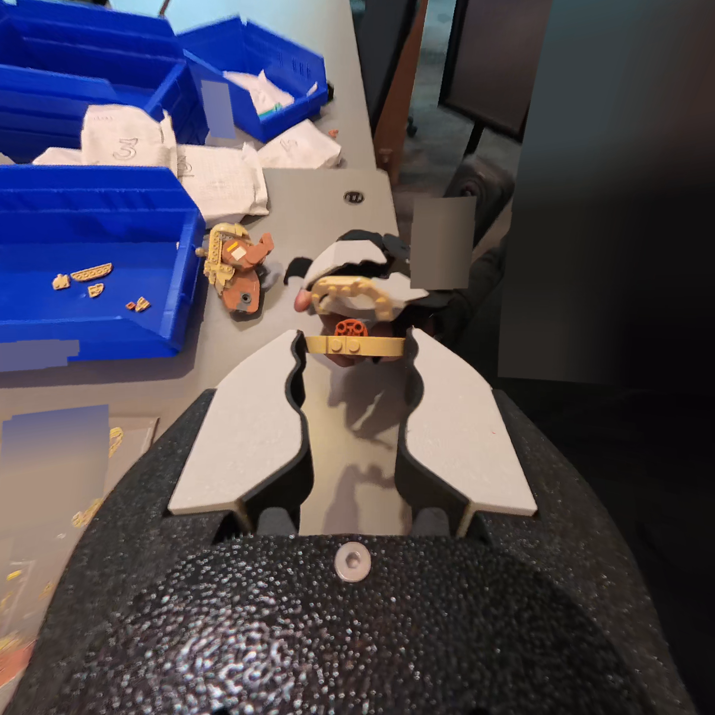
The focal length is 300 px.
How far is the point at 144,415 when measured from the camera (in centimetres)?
32.4

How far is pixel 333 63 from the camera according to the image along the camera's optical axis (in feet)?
2.781

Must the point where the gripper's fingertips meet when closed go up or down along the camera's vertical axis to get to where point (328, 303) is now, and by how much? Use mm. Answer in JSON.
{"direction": "up", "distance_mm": 19}

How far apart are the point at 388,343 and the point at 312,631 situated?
10.1 centimetres

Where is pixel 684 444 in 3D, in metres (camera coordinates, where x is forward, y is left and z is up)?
(0.183, -0.199, -0.053)

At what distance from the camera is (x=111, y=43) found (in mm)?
520

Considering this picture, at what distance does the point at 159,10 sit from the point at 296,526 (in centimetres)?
150.6

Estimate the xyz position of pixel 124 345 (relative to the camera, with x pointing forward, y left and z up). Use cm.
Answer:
(31.2, 24.2, 1.3)

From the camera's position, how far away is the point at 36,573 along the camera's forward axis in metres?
0.256

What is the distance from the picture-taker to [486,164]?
209 millimetres

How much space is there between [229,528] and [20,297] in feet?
1.695

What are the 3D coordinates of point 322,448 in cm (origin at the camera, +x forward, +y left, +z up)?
(32.0, 3.8, -9.7)

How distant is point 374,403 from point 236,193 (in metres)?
0.367

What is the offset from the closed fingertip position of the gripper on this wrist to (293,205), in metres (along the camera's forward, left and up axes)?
(0.340, 0.103, 0.235)

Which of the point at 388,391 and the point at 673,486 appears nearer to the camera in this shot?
the point at 673,486

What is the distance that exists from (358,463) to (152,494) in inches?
10.67

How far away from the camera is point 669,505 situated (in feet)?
0.616

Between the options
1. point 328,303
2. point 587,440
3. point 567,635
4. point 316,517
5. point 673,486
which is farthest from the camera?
point 316,517

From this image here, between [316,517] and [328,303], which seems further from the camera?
[316,517]

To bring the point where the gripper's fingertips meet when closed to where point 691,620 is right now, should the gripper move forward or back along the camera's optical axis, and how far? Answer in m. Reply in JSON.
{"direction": "forward", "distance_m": 0.033}

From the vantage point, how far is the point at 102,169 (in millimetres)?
342

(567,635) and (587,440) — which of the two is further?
(587,440)

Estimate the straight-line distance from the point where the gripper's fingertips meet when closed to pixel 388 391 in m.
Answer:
0.221

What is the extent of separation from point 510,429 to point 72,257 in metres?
0.561

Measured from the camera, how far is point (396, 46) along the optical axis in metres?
0.644

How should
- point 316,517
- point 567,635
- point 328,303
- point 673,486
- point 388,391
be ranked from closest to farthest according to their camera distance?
point 567,635 → point 328,303 → point 673,486 → point 316,517 → point 388,391

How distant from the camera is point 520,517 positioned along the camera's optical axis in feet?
0.196
